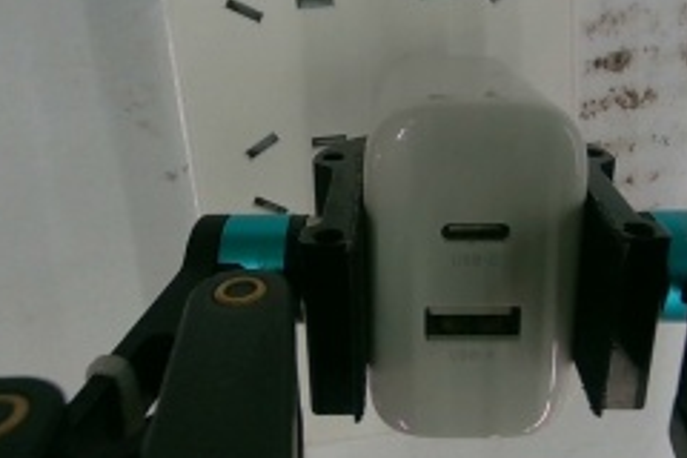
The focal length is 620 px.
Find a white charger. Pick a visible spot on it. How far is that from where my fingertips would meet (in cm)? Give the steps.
Where the fingertips would meet: at (440, 187), depth ≈ 11.2 cm
White charger: at (473, 181), depth ≈ 8.2 cm
Ahead = object depth − fingertip depth = 8.2 − 11.2 = -3.0 cm
Right of the fingertips ≈ 0.2 cm
Down from the fingertips ≈ -0.2 cm
Distance = √(ahead² + right² + down²) = √((-3.0)² + 0.2² + (-0.2)²) = 3.0 cm
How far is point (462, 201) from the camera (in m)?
0.083
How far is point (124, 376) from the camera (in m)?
0.065
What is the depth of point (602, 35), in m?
0.164
